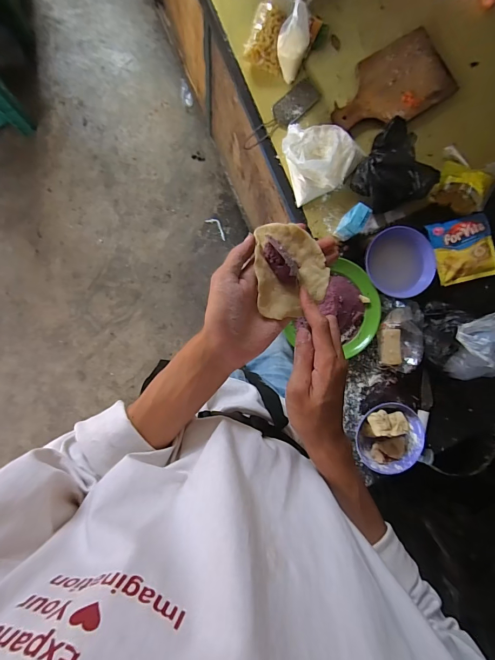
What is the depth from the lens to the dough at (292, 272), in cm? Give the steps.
Edge pixels: (291, 223), (291, 319)
Real span across the view ≈ 10.3 cm
Span in the image = 319 − 223 = 96 px
Focal length ≈ 340 px
Distance = focal length × real span ÷ span in the image = 340 × 10.3 ÷ 96 = 36.5 cm
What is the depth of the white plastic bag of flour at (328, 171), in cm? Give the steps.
Edge pixels: (298, 124), (298, 207)
Real span across the view ≈ 17.8 cm
Span in the image = 207 − 124 = 83 px
Distance = focal length × real span ÷ span in the image = 340 × 17.8 ÷ 83 = 72.9 cm
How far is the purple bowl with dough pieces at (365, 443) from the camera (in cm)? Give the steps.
Edge pixels: (390, 402), (390, 475)
Real span across the view ≈ 15.4 cm
Span in the image = 475 − 402 = 73 px
Distance = focal length × real span ÷ span in the image = 340 × 15.4 ÷ 73 = 71.7 cm
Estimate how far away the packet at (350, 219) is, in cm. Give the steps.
Edge pixels: (365, 204), (342, 241)
Real span across the view ≈ 9.0 cm
Span in the image = √((365 − 342)² + (241 − 204)²) = 44 px
Distance = focal length × real span ÷ span in the image = 340 × 9.0 ÷ 44 = 69.5 cm
